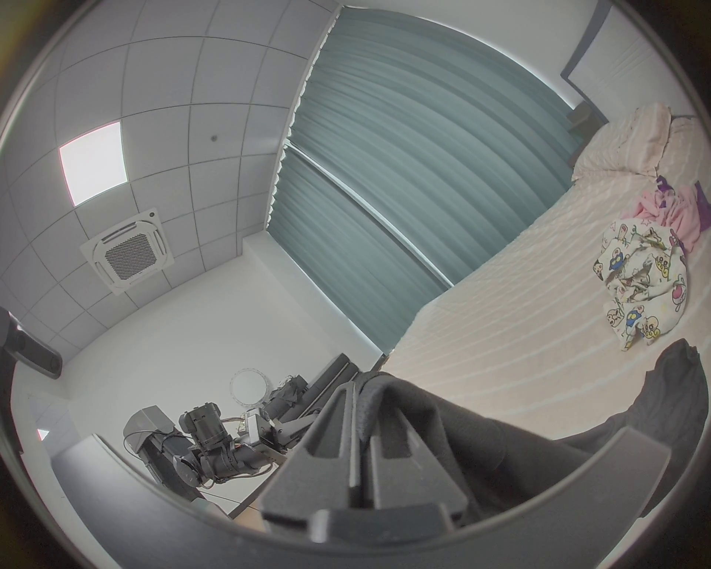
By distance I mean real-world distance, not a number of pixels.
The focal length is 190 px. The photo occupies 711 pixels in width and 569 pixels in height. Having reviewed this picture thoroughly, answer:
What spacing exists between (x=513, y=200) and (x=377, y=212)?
1215 millimetres

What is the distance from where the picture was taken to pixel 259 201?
2569 mm

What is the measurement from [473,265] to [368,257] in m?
1.108

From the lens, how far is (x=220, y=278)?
2707 mm

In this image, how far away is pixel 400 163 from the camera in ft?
4.877

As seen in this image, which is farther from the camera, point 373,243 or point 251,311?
point 251,311

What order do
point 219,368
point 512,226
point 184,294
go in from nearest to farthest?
point 512,226 < point 219,368 < point 184,294

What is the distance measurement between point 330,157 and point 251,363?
271.4 centimetres

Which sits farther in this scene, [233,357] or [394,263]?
[233,357]

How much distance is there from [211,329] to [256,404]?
119.4 centimetres

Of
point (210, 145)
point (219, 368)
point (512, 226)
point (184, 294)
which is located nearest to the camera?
point (512, 226)

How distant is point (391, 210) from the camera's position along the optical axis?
175.6 centimetres

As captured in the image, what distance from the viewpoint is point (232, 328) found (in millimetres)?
2417

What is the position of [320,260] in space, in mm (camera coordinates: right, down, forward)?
(-480, -342, 2674)

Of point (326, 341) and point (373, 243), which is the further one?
point (326, 341)

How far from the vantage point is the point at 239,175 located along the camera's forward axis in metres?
1.964

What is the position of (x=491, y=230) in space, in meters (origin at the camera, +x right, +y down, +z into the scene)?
(1.103, -0.435, 1.317)

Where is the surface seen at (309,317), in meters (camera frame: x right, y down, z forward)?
(-0.648, 0.469, 2.696)

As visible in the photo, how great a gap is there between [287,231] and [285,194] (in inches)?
22.32

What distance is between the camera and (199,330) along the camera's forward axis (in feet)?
7.208

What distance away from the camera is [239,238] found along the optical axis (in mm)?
2798

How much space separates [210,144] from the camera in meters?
1.372

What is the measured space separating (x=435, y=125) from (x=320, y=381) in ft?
9.562
